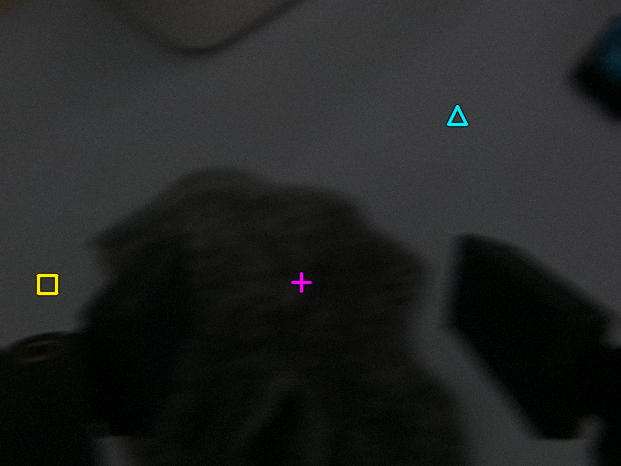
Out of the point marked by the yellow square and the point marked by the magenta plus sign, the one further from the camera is the point marked by the yellow square.
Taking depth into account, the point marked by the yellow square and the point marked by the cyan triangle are 221 mm apart.
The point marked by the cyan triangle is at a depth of 220 mm.
